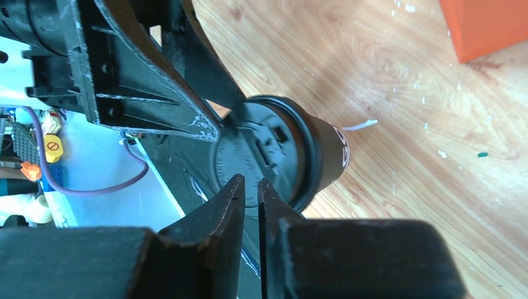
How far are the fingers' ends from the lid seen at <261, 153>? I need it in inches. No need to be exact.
1
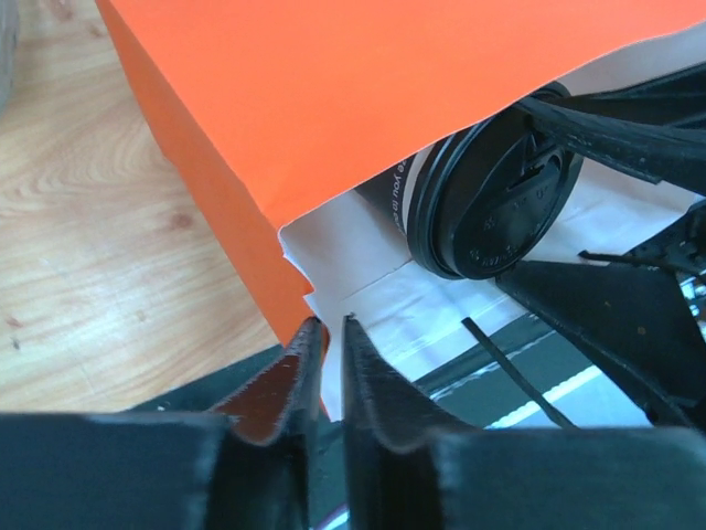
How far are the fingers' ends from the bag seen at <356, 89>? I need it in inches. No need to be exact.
3
